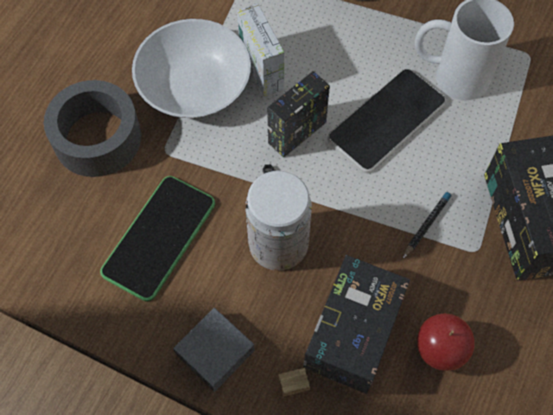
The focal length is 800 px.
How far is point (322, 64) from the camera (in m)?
1.034
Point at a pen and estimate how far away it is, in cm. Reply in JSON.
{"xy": [428, 222], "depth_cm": 92.8}
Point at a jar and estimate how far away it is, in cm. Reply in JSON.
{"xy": [278, 220], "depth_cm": 80.4}
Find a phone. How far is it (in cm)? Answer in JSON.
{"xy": [386, 120], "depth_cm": 98.8}
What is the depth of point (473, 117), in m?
1.000
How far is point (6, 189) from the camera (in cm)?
95.8
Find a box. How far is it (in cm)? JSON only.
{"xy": [356, 324], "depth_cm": 82.5}
